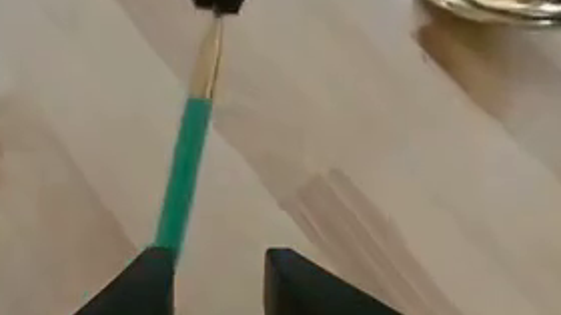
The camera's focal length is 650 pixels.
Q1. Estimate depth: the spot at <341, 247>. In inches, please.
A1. Around 8.0 in

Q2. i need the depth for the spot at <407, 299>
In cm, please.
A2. Around 20.0 cm

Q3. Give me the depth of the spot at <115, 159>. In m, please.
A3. Around 0.195 m

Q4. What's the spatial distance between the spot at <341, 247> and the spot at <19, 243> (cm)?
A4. Around 9.5 cm

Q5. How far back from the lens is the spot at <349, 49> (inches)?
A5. Around 9.8 in

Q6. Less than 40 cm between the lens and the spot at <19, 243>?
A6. Yes

